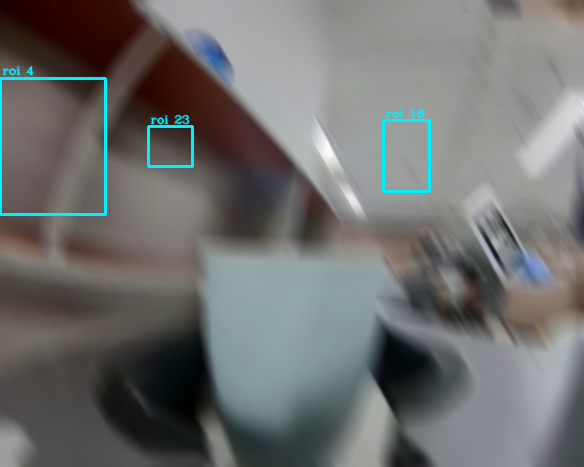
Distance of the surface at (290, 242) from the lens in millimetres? 346
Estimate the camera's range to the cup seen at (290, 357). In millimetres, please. 58
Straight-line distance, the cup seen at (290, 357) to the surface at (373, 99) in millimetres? 2428
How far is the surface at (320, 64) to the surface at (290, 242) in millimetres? 962
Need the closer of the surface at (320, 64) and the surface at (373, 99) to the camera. surface at (320, 64)
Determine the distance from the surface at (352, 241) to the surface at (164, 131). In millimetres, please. 5299
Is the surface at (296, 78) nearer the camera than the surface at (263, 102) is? Nope
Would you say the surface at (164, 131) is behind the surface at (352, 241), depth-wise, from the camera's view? Nope
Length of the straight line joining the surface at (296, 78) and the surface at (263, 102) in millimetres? 270
